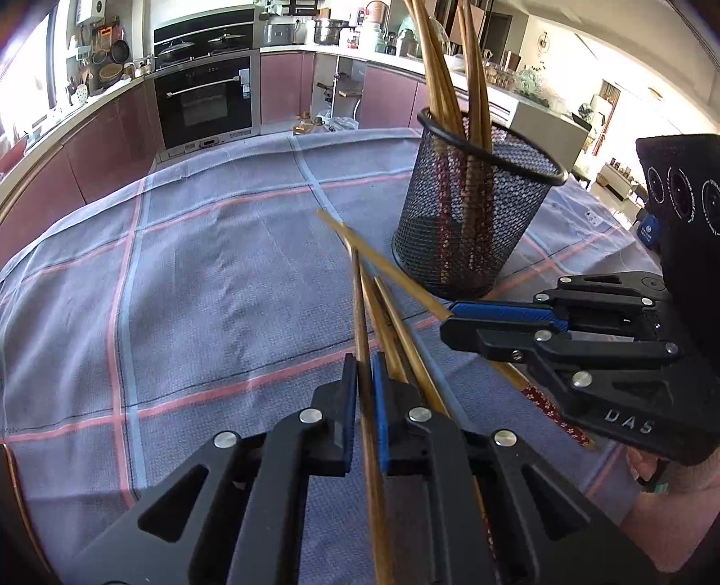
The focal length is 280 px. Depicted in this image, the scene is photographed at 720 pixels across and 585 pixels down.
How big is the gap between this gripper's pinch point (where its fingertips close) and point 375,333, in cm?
2.1

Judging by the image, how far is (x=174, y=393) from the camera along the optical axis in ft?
0.35

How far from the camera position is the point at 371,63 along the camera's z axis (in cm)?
95.4

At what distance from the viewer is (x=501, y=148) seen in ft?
0.49

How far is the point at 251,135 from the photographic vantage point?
6.261ft

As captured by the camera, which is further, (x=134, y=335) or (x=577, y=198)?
(x=577, y=198)

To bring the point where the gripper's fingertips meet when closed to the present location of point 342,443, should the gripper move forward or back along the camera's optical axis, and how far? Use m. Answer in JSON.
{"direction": "back", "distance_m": 0.060}

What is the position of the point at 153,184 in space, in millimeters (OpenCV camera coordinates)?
(-207, -105, 200)

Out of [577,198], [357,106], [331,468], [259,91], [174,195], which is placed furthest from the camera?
[259,91]

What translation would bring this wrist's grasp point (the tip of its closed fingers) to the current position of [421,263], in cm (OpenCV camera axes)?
(3.6, -5.1, 3.4)

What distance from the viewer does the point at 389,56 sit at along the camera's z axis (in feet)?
2.65

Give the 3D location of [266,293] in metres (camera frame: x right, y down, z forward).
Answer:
(-0.055, 0.002, 0.152)

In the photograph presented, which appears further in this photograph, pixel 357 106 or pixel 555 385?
pixel 357 106

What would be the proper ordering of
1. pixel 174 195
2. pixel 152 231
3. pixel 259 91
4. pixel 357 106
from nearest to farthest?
pixel 152 231, pixel 174 195, pixel 357 106, pixel 259 91

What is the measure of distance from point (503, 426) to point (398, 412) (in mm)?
80

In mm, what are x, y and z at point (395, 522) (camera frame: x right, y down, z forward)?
(14, 99, 87)

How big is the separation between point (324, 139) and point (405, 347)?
244mm

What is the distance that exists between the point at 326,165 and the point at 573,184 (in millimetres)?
434

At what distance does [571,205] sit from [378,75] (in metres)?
1.08

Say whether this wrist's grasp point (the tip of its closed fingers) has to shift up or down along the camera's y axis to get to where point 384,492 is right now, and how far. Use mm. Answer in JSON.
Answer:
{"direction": "down", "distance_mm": 52}

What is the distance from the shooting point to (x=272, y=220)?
190 mm

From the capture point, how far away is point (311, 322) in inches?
5.72

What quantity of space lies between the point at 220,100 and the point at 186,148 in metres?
0.48

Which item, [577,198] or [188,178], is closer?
[188,178]

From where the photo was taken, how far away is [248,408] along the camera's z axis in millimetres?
112

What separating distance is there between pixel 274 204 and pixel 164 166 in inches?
86.08

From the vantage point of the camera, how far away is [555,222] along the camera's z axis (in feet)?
0.84
